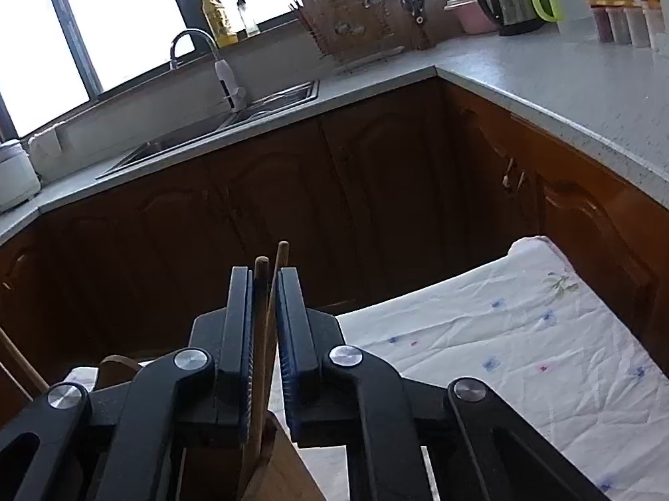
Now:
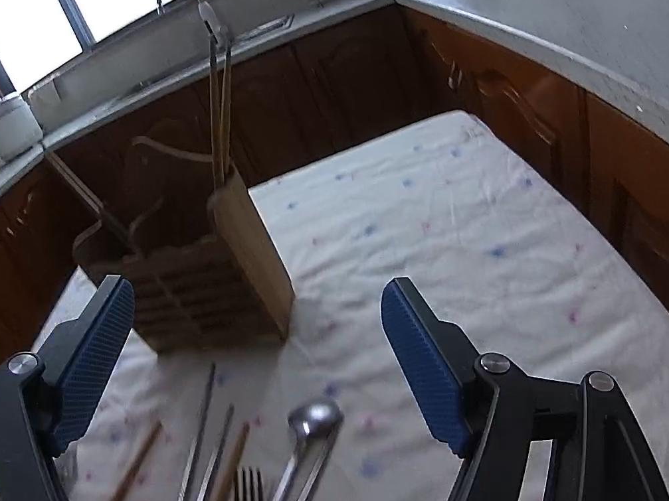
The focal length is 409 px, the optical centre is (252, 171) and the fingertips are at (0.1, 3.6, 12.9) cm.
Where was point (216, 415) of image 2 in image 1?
out of view
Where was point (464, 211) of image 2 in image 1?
[565, 419]
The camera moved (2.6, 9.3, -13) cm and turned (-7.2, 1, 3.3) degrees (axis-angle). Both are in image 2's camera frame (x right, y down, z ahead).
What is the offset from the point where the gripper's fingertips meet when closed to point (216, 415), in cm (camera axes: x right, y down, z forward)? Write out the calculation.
Same point in image 1: out of view, so can't triangulate
Depth ≈ 25.5 cm
Right of the camera ≈ -2.6 cm
Down from the camera ≈ 17.5 cm
Offset = (right, down, depth) - fingertips = (-2.6, 17.5, 25.5) - (0.1, 3.6, 12.9) = (-2.7, 13.9, 12.6) cm
Between the fingers? no
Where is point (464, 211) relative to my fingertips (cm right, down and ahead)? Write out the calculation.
Same point in image 1: (565, 419)
Lens distortion: too large to triangulate
Depth ≈ 32.3 cm
Right of the camera ≈ 18.5 cm
Down from the camera ≈ 3.5 cm
Offset = (right, down, depth) - fingertips = (18.5, 3.5, 32.3) - (0.1, 3.6, 12.9) = (18.4, -0.1, 19.4) cm
Between the fingers? no
